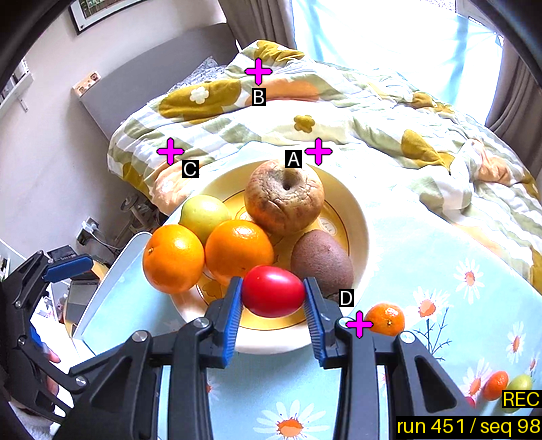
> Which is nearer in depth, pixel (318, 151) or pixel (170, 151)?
Pixel (318, 151).
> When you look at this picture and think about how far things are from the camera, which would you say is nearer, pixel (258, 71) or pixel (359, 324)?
Pixel (359, 324).
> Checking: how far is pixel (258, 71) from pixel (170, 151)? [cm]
Roughly 52.7 centimetres.
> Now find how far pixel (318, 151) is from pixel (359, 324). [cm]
Roughly 52.6 centimetres.
